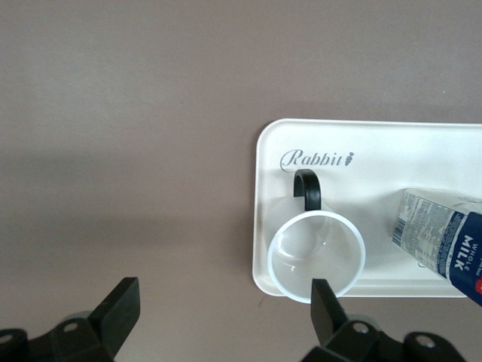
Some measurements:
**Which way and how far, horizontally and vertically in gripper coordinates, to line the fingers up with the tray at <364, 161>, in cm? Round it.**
16 centimetres right and 7 centimetres up

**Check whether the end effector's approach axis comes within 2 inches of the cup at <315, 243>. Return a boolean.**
False

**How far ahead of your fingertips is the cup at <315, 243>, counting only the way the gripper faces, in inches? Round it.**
8 inches

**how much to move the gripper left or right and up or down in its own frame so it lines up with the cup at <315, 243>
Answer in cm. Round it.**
10 centimetres right and 3 centimetres down

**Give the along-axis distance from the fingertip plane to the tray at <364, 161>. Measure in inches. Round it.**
8 inches

